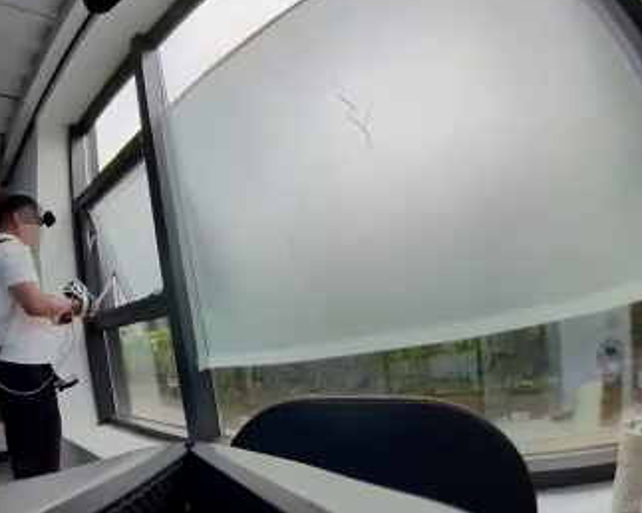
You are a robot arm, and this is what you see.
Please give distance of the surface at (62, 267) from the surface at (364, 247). 163.8 cm
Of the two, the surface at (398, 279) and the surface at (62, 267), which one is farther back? The surface at (62, 267)
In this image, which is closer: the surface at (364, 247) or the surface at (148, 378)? The surface at (364, 247)
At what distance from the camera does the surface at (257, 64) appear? 104.4 cm
